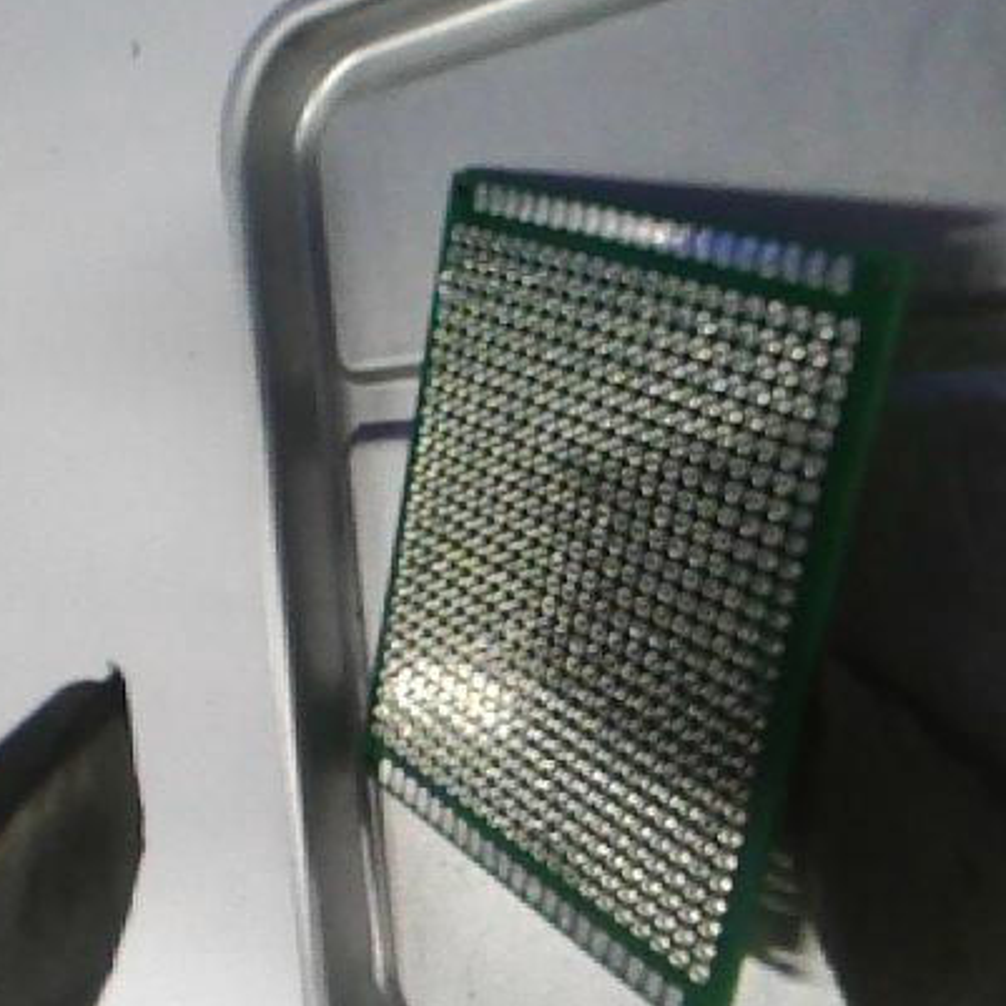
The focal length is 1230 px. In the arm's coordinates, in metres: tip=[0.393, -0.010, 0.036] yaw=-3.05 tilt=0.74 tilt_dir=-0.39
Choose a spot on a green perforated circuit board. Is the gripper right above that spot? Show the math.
Green perforated circuit board: at (651, 395)
Spot straight below the gripper: (597, 709)
Error right in the picture ≈ 0.007 m
Error up in the picture ≈ 0.033 m
Picture right, in the arm's axes = (cos(yaw), sin(yaw)) = (cos(-3.05), sin(-3.05)) = (-0.996, -0.091)
Picture up, in the arm's axes = (-sin(yaw), cos(yaw)) = (0.091, -0.996)
Move = error right × picture right + error up × picture up = 0.007 × (-0.996, -0.091) + 0.033 × (0.091, -0.996) = (-0.004, -0.034) m
Goal = tip + move = (0.393, -0.010) + (-0.004, -0.034) = (0.389, -0.044) m
Distance to move = √((-0.004)² + (-0.034)²) = 0.034 m
Lined up (within 0.02 m)? 0.034 ≥ 0.02, so no
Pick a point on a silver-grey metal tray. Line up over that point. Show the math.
Silver-grey metal tray: at (984, 38)
Spot straight below the gripper: (597, 709)
Error right in the picture ≈ 0.037 m
Error up in the picture ≈ 0.065 m
Picture right, in the arm's axes = (cos(yaw), sin(yaw)) = (cos(-3.05), sin(-3.05)) = (-0.996, -0.091)
Picture up, in the arm's axes = (-sin(yaw), cos(yaw)) = (0.091, -0.996)
Move = error right × picture right + error up × picture up = 0.037 × (-0.996, -0.091) + 0.065 × (0.091, -0.996) = (-0.031, -0.068) m
Goal = tip + move = (0.393, -0.010) + (-0.031, -0.068) = (0.362, -0.078) m
Distance to move = √((-0.031)² + (-0.068)²) = 0.075 m
Lined up before moving (within 0.02 m)? 0.075 ≥ 0.02, so no
